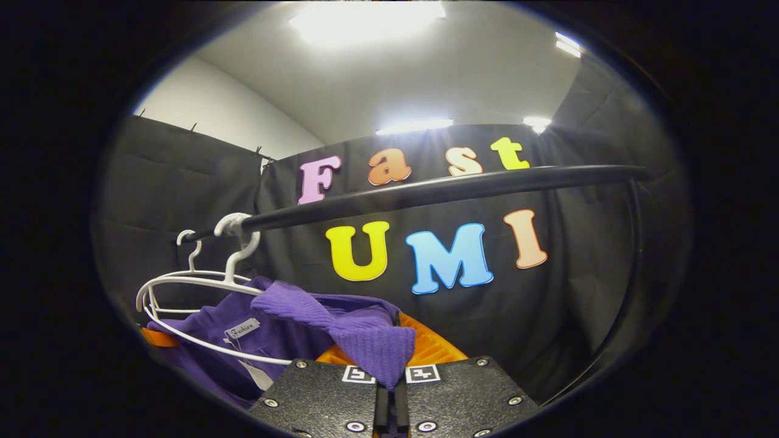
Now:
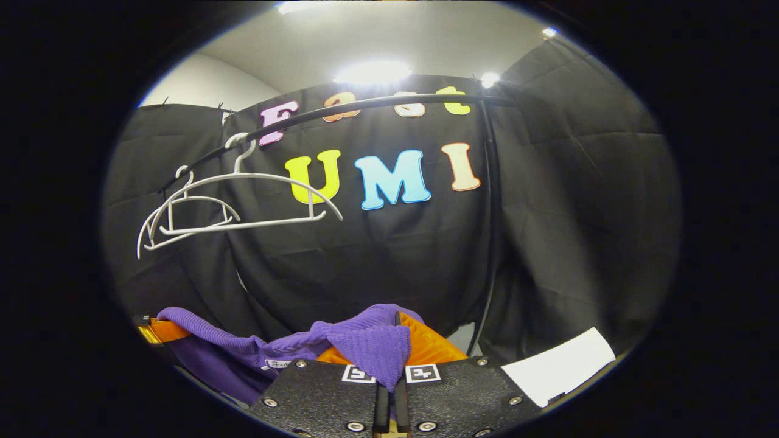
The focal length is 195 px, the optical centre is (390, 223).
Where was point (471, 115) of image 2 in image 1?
[529, 173]
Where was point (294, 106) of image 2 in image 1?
[337, 162]
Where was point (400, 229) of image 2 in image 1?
[456, 314]
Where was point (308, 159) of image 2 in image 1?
[352, 230]
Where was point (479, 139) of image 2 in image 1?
[542, 201]
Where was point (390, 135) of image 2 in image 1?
[446, 205]
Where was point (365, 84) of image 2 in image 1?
[413, 139]
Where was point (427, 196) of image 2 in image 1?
[489, 278]
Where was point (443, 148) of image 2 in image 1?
[506, 218]
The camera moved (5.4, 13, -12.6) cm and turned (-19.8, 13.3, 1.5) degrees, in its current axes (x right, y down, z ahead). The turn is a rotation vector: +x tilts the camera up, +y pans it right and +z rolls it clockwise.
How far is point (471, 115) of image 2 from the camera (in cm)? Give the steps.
Same point in image 1: (529, 173)
Lens distortion: too large to triangulate
Depth: about 95.8 cm
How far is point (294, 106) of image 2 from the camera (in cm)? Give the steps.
Same point in image 1: (337, 162)
Lens distortion: too large to triangulate
Depth: about 93.2 cm
